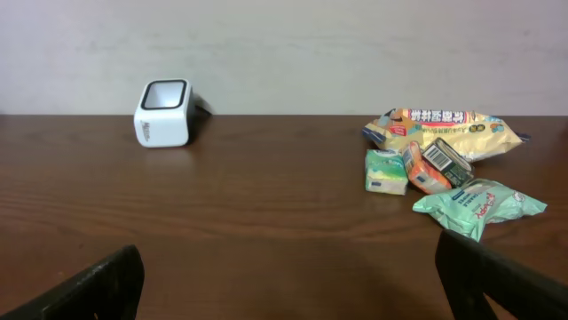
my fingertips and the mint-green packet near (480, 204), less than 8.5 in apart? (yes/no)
No.

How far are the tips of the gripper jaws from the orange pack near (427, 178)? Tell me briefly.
From the fingertips, the distance to the orange pack near (427, 178) comes to 13.0 in.

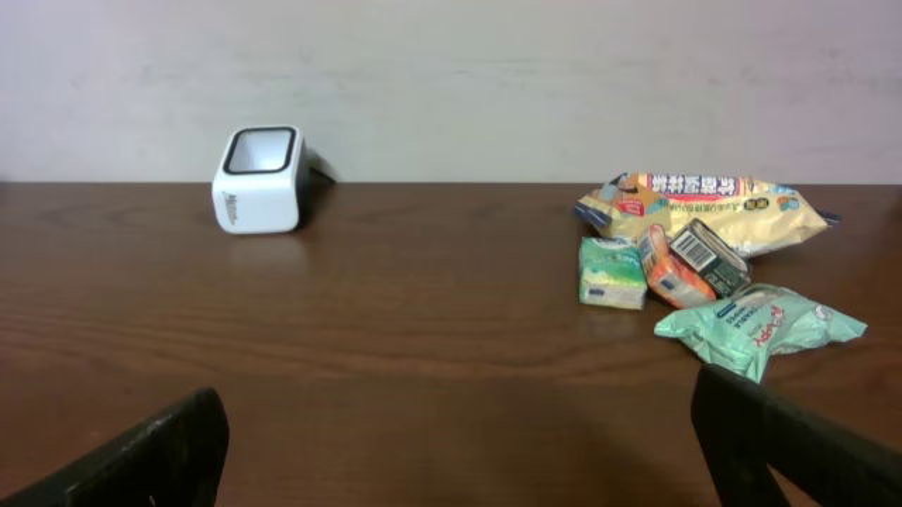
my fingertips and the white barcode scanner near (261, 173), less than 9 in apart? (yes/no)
No.

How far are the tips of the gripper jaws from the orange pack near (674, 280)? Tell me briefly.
From the fingertips, the distance to the orange pack near (674, 280) comes to 13.0 in.

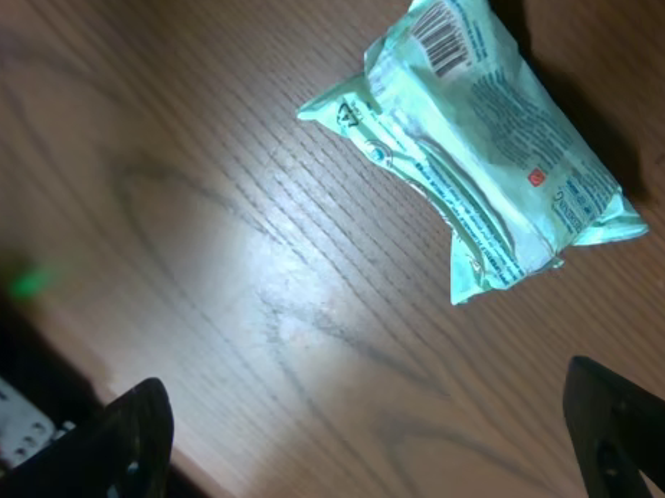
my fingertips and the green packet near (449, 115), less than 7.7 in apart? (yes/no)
Yes.

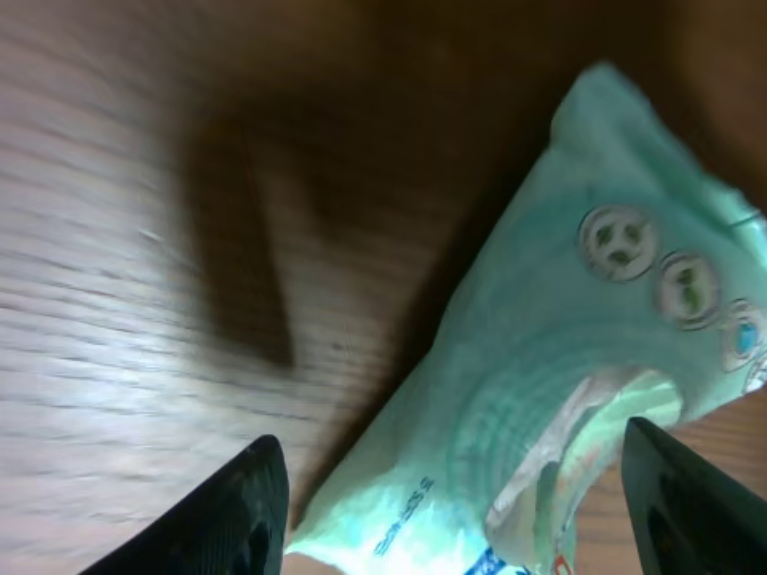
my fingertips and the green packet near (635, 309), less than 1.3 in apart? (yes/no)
No.

